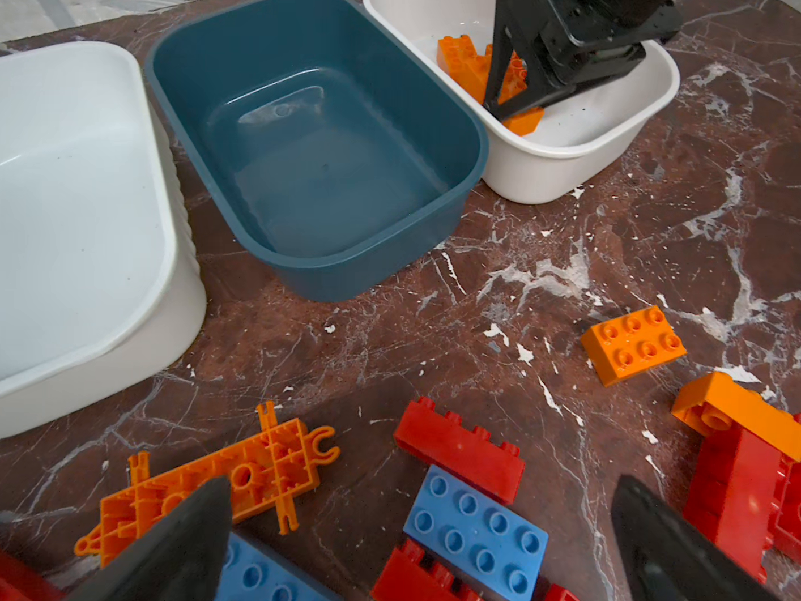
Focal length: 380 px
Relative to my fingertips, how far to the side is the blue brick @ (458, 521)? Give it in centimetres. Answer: right: 2.0
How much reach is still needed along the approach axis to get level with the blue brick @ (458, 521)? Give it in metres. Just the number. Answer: 0.055
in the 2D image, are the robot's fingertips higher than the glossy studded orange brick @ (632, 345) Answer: no
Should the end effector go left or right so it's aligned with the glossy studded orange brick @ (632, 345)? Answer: right
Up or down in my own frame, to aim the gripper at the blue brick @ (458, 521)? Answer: down
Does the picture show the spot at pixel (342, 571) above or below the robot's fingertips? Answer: below
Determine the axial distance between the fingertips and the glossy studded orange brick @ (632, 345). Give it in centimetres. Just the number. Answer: 12.7
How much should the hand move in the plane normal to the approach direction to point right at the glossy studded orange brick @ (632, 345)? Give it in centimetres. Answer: right: 13.0; down: 4.7
